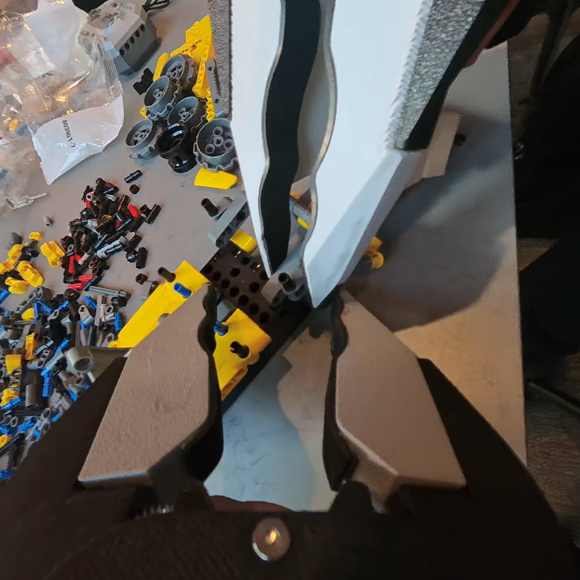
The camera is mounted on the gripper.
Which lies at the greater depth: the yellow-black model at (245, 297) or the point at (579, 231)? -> The point at (579, 231) is the farther one.
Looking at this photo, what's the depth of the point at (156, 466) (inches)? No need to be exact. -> That's 2 inches.
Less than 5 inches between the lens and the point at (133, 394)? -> Yes
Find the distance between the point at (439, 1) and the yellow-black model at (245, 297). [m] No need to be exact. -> Somewhere around 0.12 meters.
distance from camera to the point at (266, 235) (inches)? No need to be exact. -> Roughly 5 inches.
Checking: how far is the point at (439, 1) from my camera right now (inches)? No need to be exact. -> The camera is 3 inches from the point at (439, 1).
